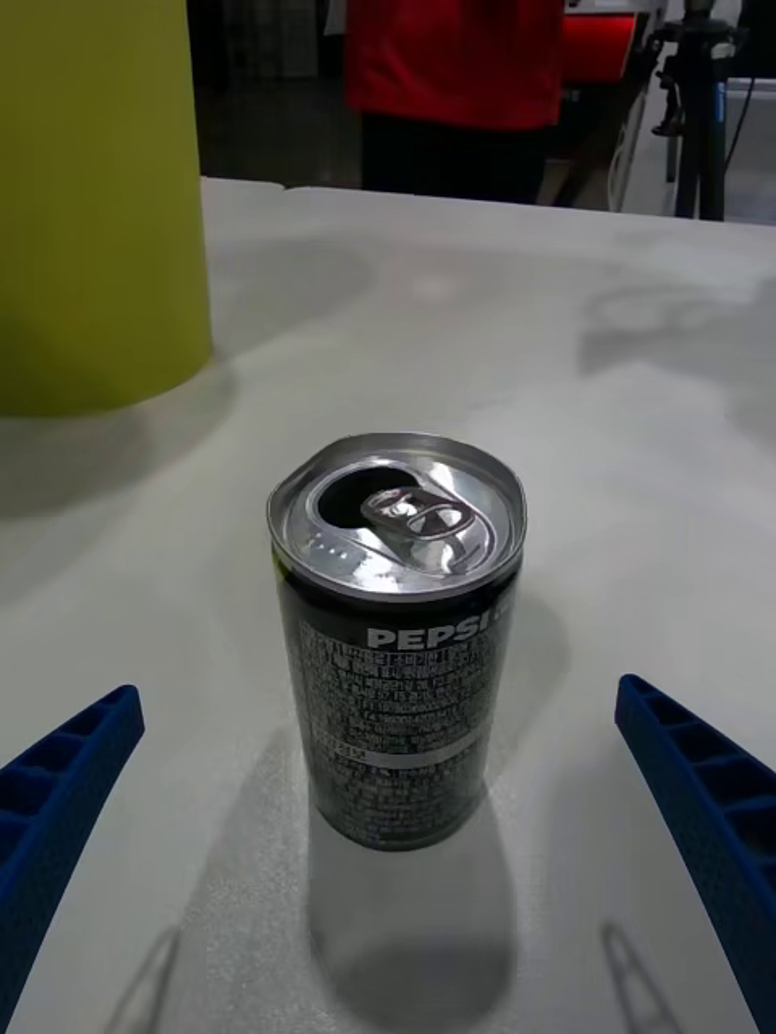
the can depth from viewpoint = 0.112 meters
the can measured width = 0.047 meters
